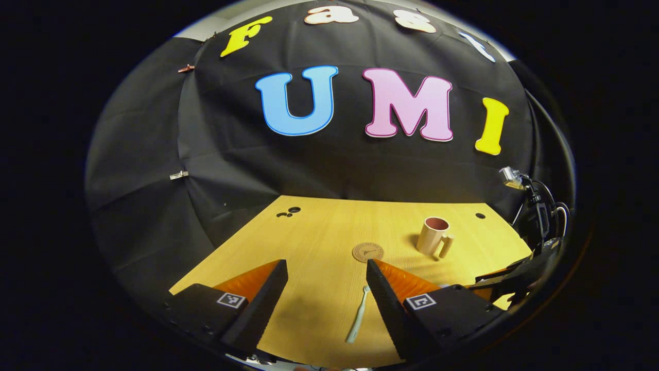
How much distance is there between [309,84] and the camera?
0.488 meters

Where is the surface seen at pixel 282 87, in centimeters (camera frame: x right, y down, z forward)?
(-17.9, -44.3, 49.8)

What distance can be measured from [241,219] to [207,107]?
0.671m

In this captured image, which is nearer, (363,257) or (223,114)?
(363,257)

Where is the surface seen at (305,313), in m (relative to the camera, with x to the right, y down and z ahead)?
(-0.048, 0.282, 0.240)

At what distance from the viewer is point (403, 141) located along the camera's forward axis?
0.562 metres

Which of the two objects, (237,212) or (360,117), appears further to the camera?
(237,212)

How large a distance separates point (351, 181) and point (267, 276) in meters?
0.596

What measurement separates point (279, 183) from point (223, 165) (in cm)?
29.9

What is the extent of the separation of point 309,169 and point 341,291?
530 mm

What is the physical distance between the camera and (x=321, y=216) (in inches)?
24.49

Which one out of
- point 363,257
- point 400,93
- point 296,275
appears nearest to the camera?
point 296,275

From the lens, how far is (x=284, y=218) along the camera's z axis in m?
0.608

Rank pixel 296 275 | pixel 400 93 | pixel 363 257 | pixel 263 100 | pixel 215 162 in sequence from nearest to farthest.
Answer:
pixel 296 275, pixel 363 257, pixel 400 93, pixel 263 100, pixel 215 162

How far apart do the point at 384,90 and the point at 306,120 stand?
31.7 cm

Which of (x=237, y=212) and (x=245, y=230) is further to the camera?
(x=237, y=212)

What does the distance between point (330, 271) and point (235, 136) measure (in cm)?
69.8

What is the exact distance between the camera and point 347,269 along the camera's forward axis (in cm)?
36.5

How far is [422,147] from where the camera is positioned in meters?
0.557

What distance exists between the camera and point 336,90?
0.494 meters

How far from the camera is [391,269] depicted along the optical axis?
123 mm

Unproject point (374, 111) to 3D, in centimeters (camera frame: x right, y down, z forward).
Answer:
(16.0, -31.8, 51.7)

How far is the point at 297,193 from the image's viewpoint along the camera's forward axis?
2.538ft
